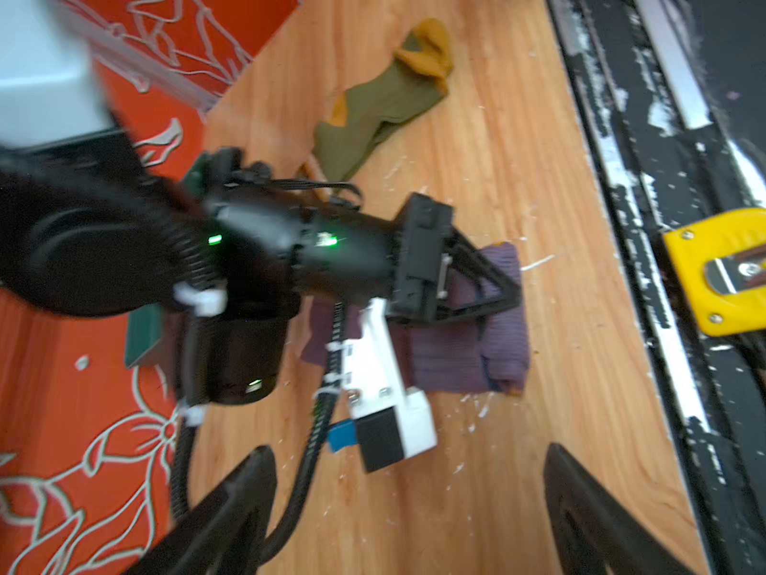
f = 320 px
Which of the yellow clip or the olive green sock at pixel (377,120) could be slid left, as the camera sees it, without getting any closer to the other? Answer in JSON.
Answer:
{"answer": "the olive green sock"}
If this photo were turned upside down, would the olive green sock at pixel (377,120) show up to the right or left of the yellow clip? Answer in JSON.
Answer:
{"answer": "right"}
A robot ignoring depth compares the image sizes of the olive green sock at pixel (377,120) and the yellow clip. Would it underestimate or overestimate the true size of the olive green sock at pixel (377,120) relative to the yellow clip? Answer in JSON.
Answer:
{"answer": "underestimate"}
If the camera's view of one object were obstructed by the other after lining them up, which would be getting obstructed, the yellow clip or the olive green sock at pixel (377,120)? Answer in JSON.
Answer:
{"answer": "the olive green sock"}
